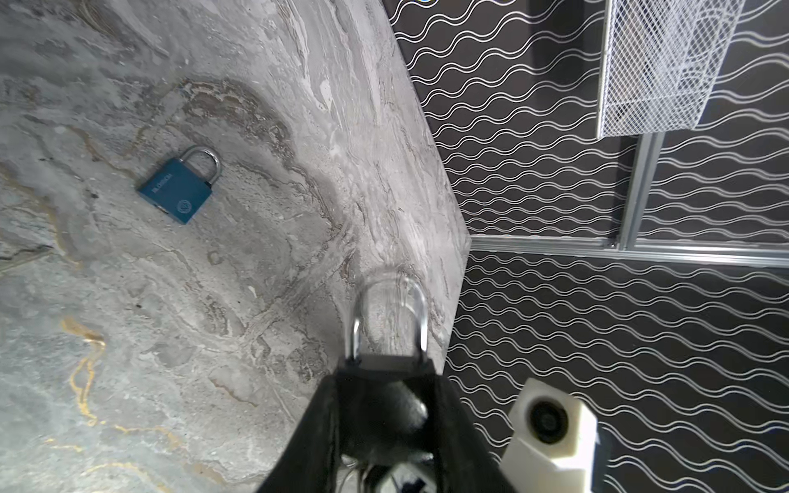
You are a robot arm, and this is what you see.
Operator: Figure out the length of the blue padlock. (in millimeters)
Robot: 63
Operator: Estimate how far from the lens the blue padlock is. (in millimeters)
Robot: 215
